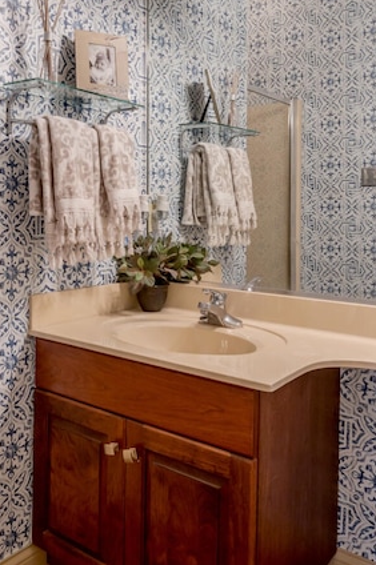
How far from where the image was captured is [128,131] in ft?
6.37

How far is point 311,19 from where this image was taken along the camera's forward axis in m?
1.64

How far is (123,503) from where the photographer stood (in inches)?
61.6

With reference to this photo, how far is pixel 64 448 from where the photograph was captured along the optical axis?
1693mm

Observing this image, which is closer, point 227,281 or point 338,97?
point 338,97

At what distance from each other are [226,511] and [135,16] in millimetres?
1638

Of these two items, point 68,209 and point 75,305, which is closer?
point 68,209

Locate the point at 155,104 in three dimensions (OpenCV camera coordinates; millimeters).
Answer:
(-127, -688, 2031)

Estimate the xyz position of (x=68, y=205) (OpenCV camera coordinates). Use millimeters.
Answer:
(-341, -225, 1538)

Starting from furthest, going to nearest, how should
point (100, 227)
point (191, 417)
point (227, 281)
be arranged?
point (227, 281) > point (100, 227) > point (191, 417)

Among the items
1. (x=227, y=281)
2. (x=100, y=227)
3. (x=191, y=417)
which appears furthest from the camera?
(x=227, y=281)

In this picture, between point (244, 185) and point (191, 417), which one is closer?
point (191, 417)

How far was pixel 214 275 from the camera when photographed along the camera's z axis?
201cm

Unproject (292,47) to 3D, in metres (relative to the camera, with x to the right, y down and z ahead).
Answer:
(0.33, -0.76, 1.69)

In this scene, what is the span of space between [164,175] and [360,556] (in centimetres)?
134

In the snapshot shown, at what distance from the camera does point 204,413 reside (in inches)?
54.0

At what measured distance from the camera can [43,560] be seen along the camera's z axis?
186cm

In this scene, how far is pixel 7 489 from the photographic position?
1.73 meters

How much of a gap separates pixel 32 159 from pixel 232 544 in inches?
42.3

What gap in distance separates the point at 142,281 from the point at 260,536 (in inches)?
33.8

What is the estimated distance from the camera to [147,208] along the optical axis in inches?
81.0

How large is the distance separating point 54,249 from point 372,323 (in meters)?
0.92

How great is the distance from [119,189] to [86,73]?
0.39 meters
